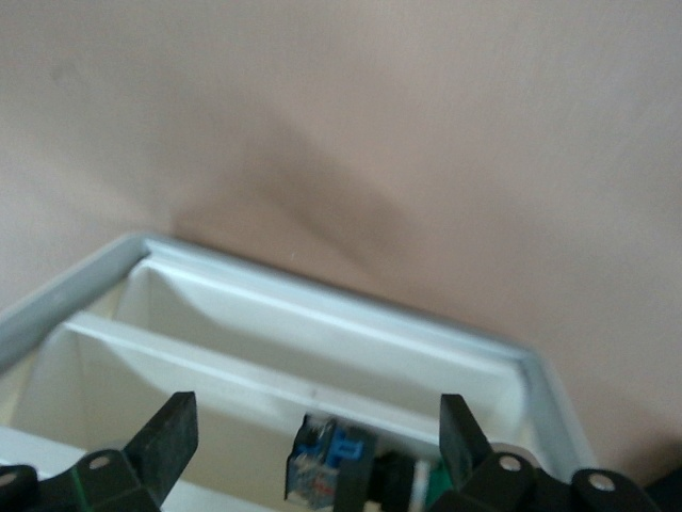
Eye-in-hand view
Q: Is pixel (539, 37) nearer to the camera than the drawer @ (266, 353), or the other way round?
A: Pixel (539, 37), by the look of it.
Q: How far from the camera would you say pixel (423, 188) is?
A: I'd say 235 millimetres.
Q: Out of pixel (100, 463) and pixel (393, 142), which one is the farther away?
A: Pixel (393, 142) is more distant.
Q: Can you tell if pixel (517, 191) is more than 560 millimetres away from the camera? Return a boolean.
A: false
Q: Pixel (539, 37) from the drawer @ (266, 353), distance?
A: roughly 234 millimetres
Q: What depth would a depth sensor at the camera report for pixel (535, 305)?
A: About 253 millimetres from the camera.
